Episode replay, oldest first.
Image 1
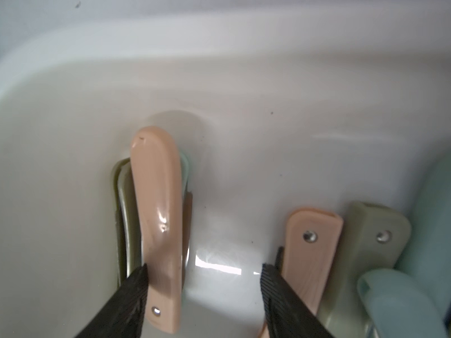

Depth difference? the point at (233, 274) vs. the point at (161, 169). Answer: 3.4 centimetres.
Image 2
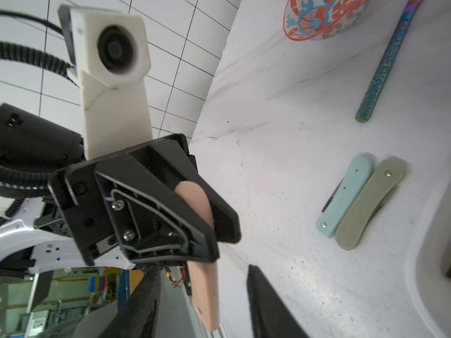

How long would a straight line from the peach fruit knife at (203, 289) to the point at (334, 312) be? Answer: 21.2 centimetres.
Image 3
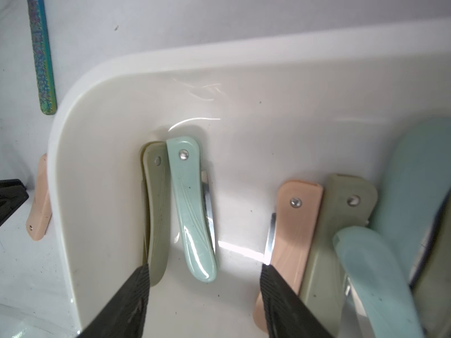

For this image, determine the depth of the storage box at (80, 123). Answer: 7.4 centimetres.
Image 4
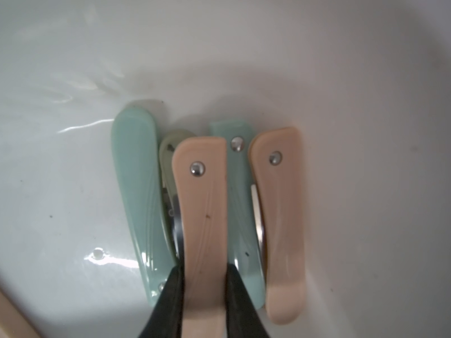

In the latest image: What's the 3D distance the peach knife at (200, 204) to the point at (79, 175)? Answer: 6.6 centimetres.
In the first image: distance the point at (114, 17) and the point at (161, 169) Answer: 7.9 centimetres.
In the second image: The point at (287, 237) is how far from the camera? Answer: 30.1 centimetres.
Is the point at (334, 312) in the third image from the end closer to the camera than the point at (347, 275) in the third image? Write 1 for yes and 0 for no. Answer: 0
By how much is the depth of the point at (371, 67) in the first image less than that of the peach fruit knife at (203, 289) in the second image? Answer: 2.0 centimetres.
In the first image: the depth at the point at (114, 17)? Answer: 9.0 centimetres.
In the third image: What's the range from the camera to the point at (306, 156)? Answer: 11.4 centimetres.
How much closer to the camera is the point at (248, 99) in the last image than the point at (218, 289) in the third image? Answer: 5.1 centimetres.
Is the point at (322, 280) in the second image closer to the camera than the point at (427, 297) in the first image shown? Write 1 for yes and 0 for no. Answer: 0
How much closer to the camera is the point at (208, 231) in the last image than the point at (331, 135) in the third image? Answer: 2.9 centimetres.
